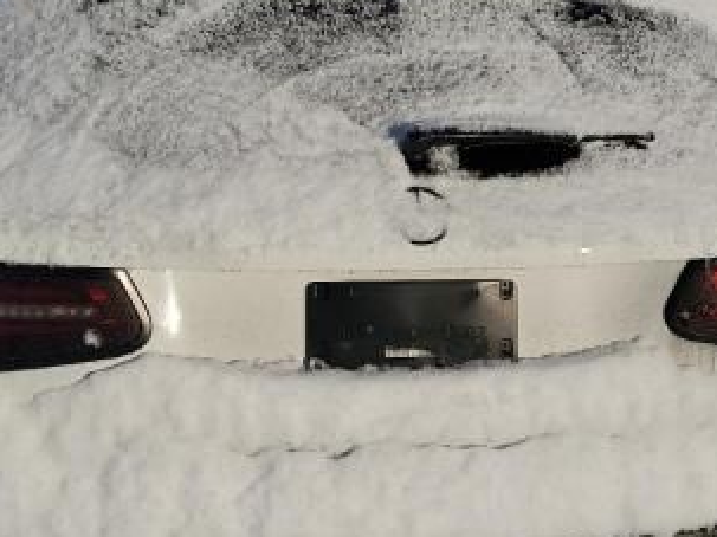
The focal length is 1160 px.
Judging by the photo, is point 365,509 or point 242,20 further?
point 242,20

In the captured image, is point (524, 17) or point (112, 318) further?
point (524, 17)

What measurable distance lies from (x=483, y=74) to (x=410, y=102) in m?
0.17

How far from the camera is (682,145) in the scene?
2060 millimetres

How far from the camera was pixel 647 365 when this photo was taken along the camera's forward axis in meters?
1.94

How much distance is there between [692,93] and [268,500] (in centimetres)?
110

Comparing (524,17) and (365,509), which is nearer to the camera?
(365,509)

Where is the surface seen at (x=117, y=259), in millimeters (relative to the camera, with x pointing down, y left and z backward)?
(-15, 384, -1847)

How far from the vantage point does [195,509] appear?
6.00ft

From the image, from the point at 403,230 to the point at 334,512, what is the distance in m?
0.46

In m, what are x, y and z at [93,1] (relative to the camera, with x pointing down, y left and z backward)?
(-0.52, 0.52, -2.27)

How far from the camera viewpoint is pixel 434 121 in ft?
6.51

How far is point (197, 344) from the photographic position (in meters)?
1.89

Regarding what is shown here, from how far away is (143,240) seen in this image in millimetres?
1843

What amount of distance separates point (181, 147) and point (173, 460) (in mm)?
527

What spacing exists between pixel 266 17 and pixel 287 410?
31.2 inches

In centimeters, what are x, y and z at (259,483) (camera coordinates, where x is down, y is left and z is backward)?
(34, 16, -183)

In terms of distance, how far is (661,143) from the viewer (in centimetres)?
205

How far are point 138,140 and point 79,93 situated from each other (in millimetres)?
195

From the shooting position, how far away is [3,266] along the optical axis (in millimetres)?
1875

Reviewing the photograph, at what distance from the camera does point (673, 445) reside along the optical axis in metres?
1.92
